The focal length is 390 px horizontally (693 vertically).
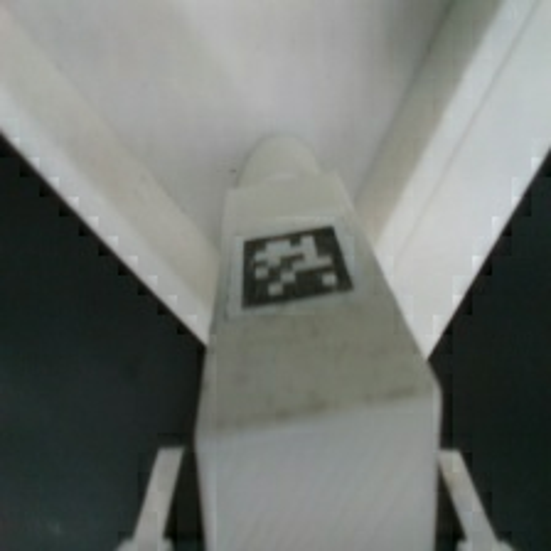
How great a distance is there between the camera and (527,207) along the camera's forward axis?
14.0 cm

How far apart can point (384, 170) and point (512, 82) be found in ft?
0.12

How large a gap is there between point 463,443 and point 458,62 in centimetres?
9.9

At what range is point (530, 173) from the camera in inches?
4.25

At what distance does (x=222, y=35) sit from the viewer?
0.405ft

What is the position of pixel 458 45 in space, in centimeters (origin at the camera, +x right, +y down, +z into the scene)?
(5.0, -3.5, 10.8)

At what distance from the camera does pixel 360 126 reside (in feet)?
0.43

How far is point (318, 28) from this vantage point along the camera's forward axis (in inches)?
4.86

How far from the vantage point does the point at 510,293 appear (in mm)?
148

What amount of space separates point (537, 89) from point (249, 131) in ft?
0.27

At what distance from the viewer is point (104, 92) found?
127 mm

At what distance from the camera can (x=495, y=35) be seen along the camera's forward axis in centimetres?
10.0

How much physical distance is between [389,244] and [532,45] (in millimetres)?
46

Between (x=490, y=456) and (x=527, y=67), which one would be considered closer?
(x=527, y=67)

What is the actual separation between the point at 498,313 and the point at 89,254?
0.15 metres

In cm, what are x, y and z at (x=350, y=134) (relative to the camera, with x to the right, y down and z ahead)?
(2.4, -2.6, 13.2)

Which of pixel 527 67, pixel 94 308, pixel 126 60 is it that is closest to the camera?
pixel 527 67

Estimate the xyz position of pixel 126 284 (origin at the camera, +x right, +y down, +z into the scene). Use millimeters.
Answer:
(-56, 3, 144)

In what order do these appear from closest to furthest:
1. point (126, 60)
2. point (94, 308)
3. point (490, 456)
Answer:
1. point (126, 60)
2. point (94, 308)
3. point (490, 456)

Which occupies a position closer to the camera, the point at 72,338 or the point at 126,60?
the point at 126,60

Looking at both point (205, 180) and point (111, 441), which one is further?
point (111, 441)

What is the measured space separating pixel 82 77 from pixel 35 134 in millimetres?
19

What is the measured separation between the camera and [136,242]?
119 mm
